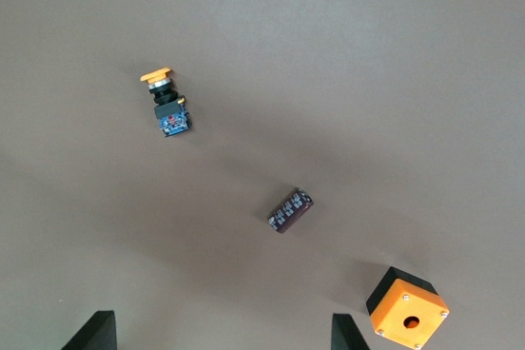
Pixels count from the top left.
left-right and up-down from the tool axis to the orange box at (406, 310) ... 22.3 cm to the right, 14.1 cm down
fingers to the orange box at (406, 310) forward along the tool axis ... 31.2 cm
